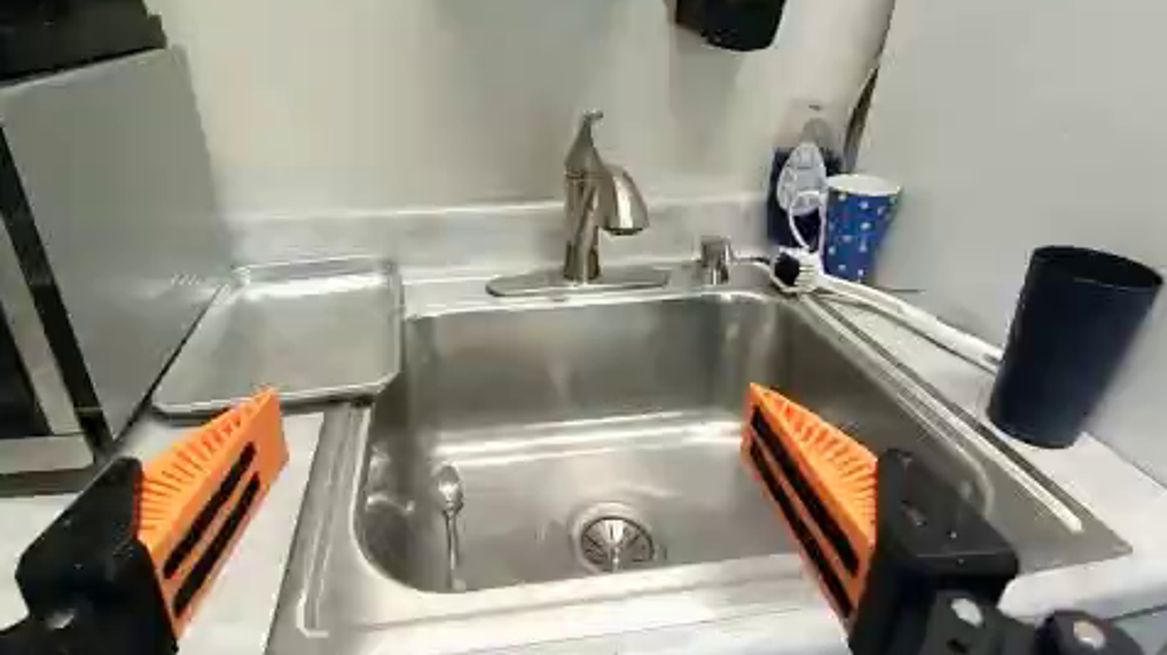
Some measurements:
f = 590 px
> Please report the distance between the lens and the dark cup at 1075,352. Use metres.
0.482 metres
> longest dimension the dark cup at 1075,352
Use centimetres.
18.0 centimetres
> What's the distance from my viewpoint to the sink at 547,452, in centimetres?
80.7 centimetres
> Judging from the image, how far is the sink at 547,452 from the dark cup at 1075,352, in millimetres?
562 millimetres
